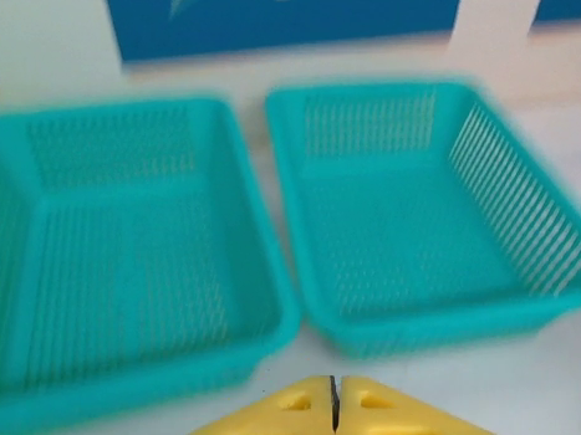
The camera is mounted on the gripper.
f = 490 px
If I'm looking through this camera, how far away is the spot at pixel 322,429? Answer in inches.
Answer:
3
Can you tell how far the spot at pixel 207,101 is from the camera? Answer in inches.
Answer:
22
Give me the depth of the spot at pixel 326,296. Answer in inches.
Answer:
18
how far the spot at pixel 472,419 from the spot at pixel 520,204
Answer in inches.
Answer:
9
Which of the two, the spot at pixel 472,419 or the spot at pixel 520,204, is further from the camera?
Answer:
spot at pixel 520,204
From the camera, how far is the spot at pixel 92,9? Answer in inches.
Answer:
20
